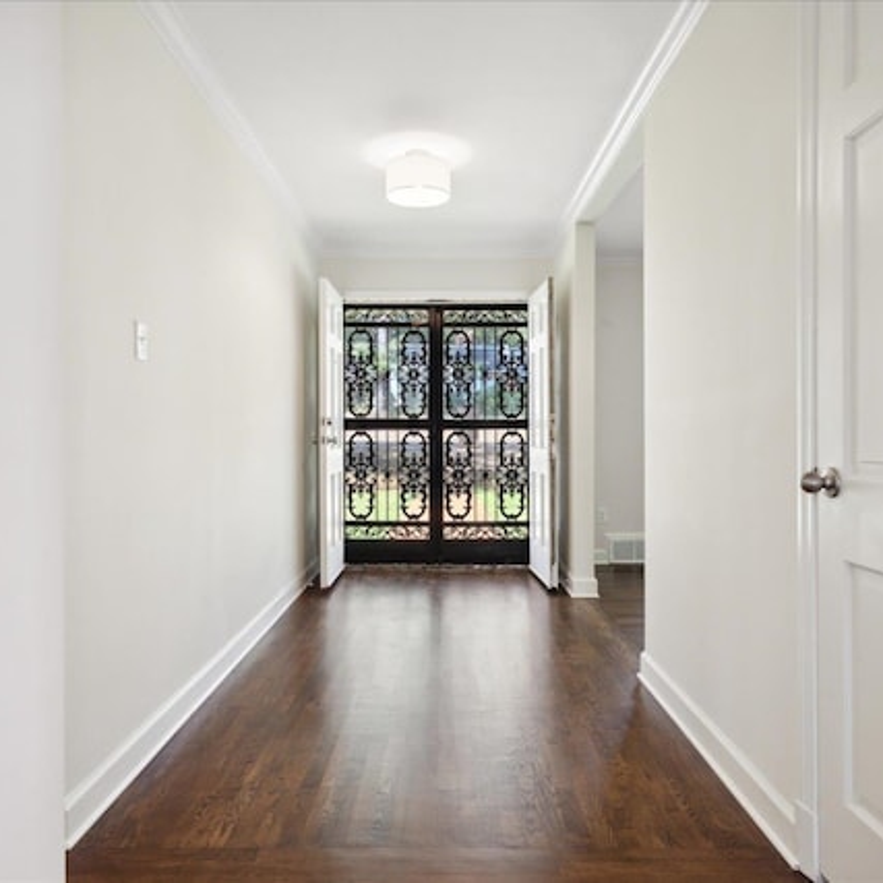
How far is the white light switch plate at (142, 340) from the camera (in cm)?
239.6
